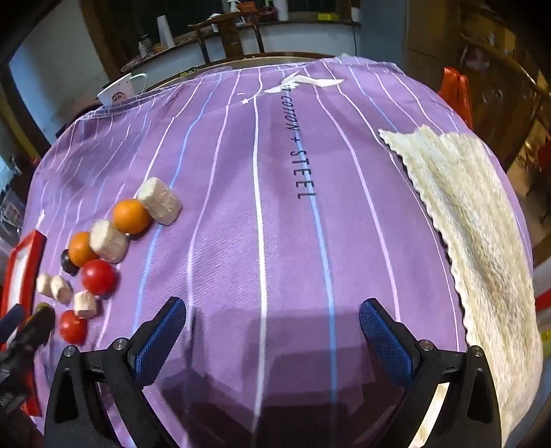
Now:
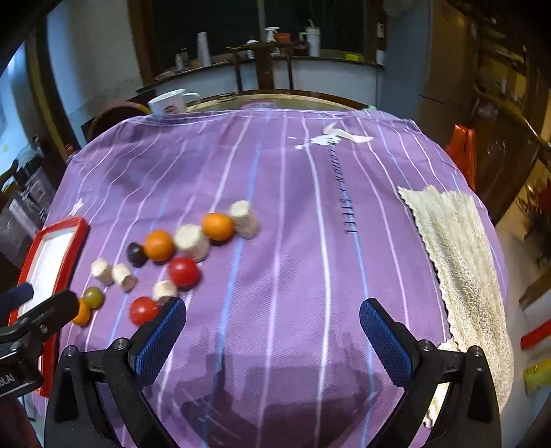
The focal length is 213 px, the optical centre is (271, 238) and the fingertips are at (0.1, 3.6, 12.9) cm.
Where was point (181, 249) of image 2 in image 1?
[95, 251]
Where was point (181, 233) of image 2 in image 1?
[95, 232]
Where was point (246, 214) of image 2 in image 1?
[151, 195]
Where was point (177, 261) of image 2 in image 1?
[88, 267]
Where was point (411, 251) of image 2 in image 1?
[403, 217]
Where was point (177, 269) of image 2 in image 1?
[88, 275]
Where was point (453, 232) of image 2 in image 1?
[463, 186]
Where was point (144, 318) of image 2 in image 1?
[69, 335]
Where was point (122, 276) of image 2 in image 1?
[56, 289]
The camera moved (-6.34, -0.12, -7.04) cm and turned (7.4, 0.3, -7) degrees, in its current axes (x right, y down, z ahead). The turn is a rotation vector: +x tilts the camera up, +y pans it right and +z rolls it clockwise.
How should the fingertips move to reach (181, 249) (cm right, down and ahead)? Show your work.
Match in image 1: (95, 251)
Lens distortion: too large to triangulate
Depth ≈ 20.8 cm
Right of the camera ≈ -9.4 cm
Down from the camera ≈ 1.2 cm
Offset = (right, down, depth) - fingertips = (-9.4, 1.2, 20.8) - (0.1, 3.6, 12.9) = (-9.5, -2.4, 7.9) cm
Would closing now pinch that exact spot? no
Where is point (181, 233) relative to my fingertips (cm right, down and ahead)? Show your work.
Match in image 1: (95, 232)
Lens distortion: too large to triangulate
Depth ≈ 21.3 cm
Right of the camera ≈ -9.6 cm
Down from the camera ≈ -0.5 cm
Offset = (right, down, depth) - fingertips = (-9.6, -0.5, 21.3) - (0.1, 3.6, 12.9) = (-9.7, -4.1, 8.4) cm
Would closing now pinch that exact spot? no
